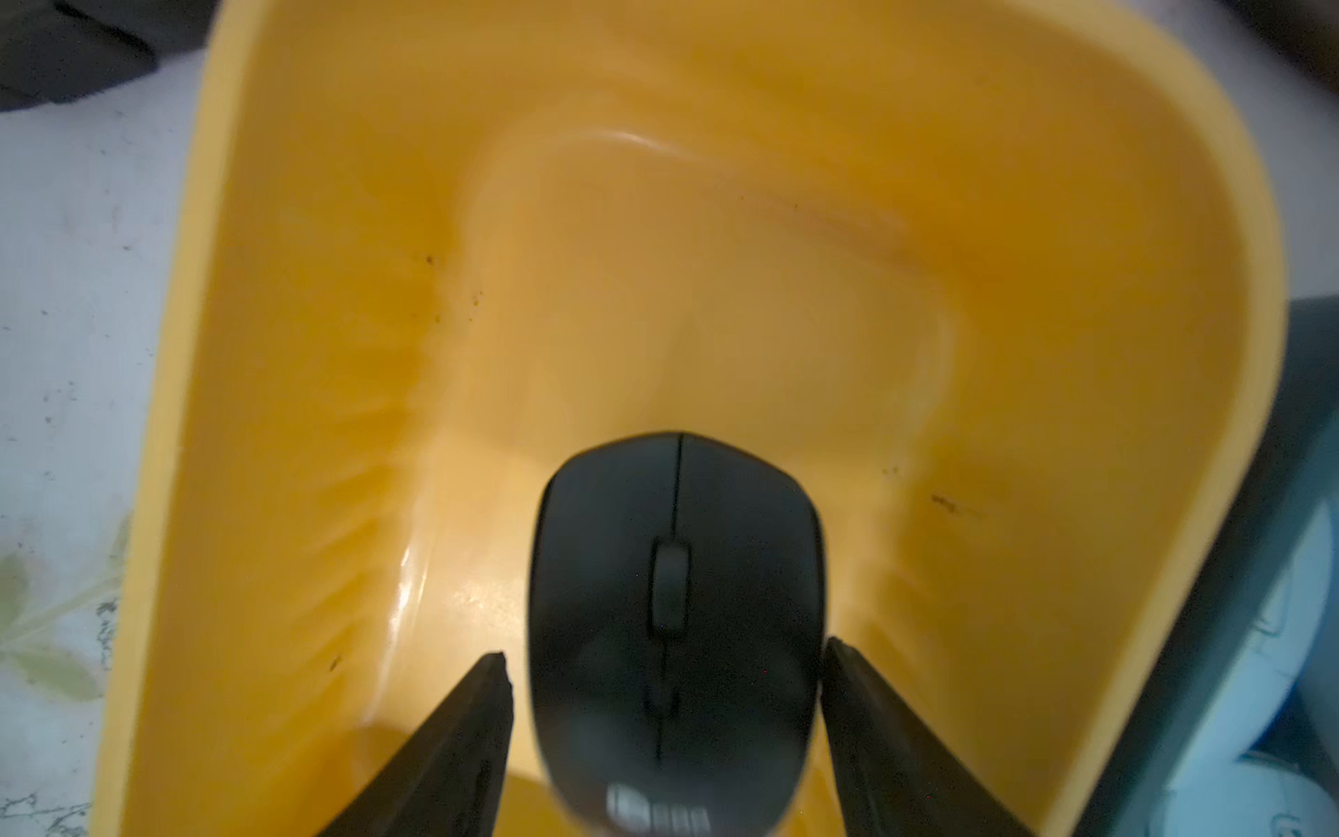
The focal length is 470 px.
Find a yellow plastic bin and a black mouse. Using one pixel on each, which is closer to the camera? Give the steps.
Yellow plastic bin: pixel (890, 242), depth ≈ 12.7 cm
Black mouse: pixel (676, 565), depth ≈ 7.7 cm
Depths: 7.7 < 12.7
Answer: black mouse
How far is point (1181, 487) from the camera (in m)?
0.08
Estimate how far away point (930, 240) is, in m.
0.12
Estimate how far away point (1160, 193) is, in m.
0.07
